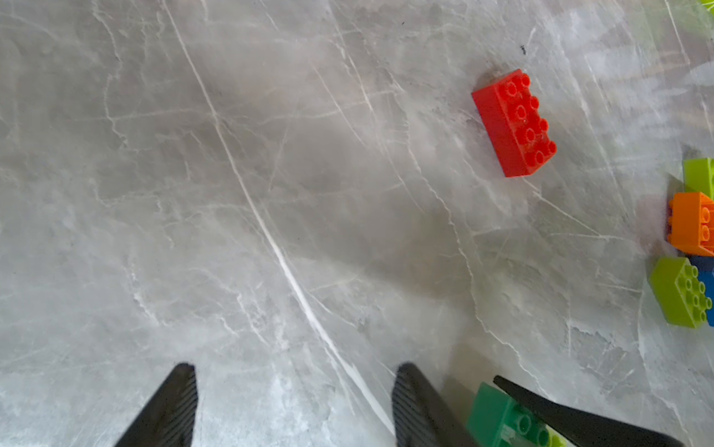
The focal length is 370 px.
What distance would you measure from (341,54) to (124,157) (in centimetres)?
13.5

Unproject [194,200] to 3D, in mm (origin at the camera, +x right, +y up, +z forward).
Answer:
(-80, 11, 173)

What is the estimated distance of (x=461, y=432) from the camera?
0.081 metres

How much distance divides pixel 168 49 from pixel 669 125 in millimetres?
480

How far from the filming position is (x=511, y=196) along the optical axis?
0.976ft

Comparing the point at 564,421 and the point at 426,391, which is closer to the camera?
the point at 426,391

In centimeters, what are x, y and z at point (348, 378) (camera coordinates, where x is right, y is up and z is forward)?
(-0.7, -7.9, 22.0)

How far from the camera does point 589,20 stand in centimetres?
35.9

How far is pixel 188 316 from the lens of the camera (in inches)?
6.79

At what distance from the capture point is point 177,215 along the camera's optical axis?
0.553ft

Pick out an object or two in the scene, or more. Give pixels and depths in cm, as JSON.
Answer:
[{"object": "red brick", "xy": [513, 123], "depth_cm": 27.2}]

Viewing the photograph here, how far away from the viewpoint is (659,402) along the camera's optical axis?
0.390m

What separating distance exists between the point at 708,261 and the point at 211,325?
449 millimetres

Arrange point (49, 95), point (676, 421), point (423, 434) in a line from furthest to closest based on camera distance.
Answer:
point (676, 421) → point (49, 95) → point (423, 434)

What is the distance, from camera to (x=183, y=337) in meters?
0.171

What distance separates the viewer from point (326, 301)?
213 mm

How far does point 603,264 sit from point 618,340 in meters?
0.059

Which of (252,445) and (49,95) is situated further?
(252,445)
